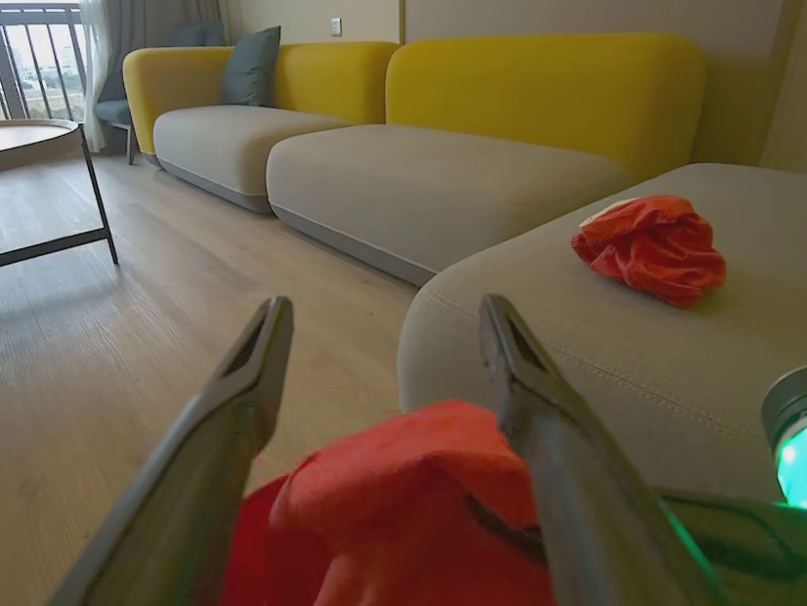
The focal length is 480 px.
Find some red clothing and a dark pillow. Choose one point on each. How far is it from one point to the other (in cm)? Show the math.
Red clothing: at (642, 243), depth ≈ 52.9 cm
Dark pillow: at (247, 80), depth ≈ 252.1 cm
Offset in the image plane ≈ 138.6 cm
Depth offset = 252.1 - 52.9 = 199.2 cm
Distance = √(offset in the image plane² + depth offset²) = √(138.6² + 199.2²) = 242.7 cm
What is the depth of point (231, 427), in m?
0.073
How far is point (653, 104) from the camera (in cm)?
123.9
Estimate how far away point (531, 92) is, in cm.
149.1
